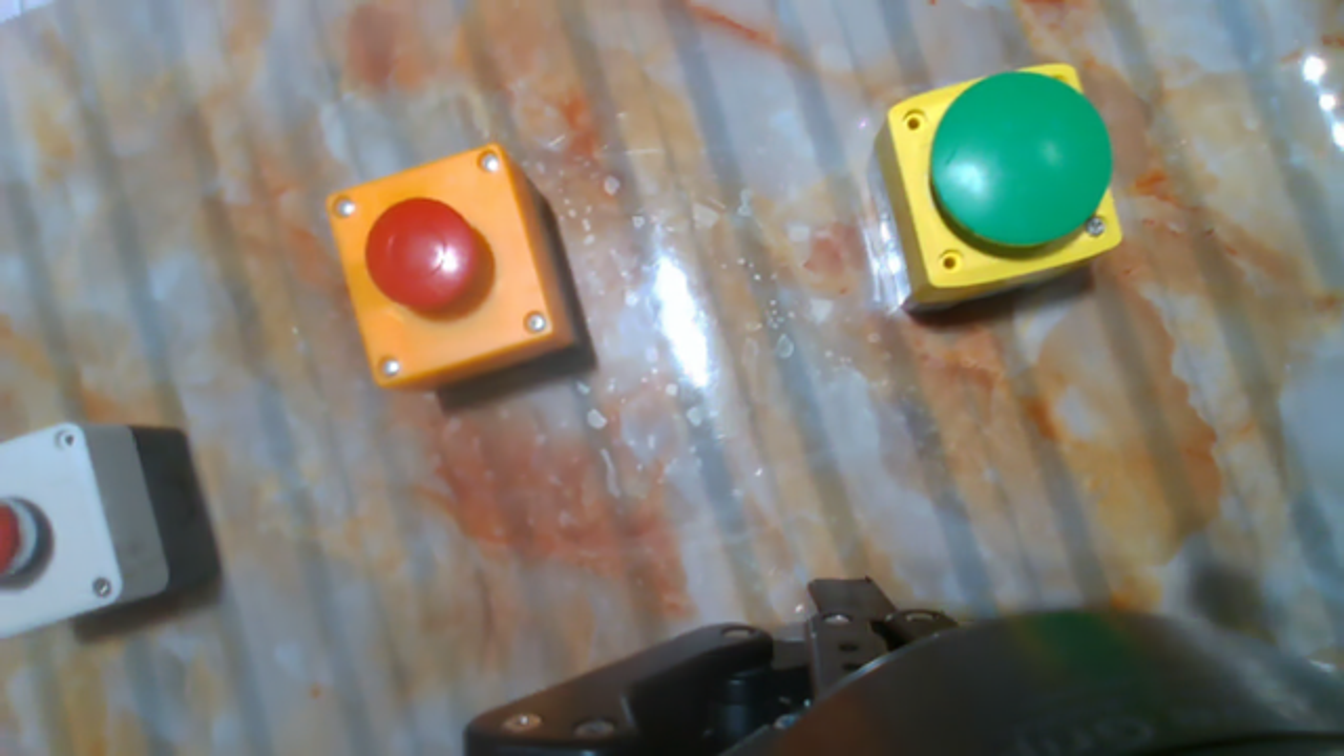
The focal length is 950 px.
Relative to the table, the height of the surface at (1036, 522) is 0 inches.
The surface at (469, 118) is 0 inches above the table.
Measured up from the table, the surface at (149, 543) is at 2 inches.
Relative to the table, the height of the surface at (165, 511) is 1 inch.
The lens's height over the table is 16 inches.
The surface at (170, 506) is 1 inch above the table.
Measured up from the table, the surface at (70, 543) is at 3 inches.
